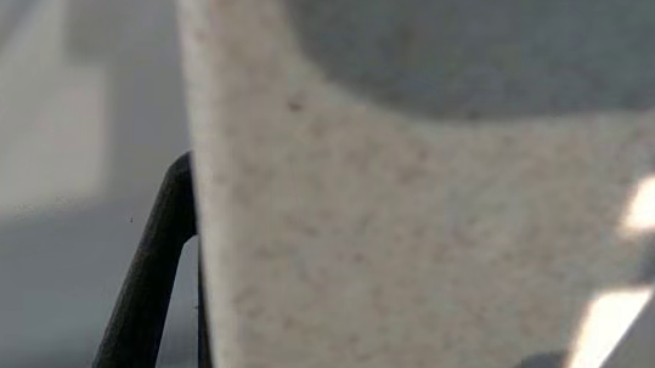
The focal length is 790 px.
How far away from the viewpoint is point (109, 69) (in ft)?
1.036

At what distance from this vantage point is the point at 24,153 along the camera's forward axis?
28.0cm

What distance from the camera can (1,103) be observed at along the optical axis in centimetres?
30.8

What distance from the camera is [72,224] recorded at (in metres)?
0.247

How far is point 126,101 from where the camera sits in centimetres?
29.7

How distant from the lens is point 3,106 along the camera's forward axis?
0.306 meters
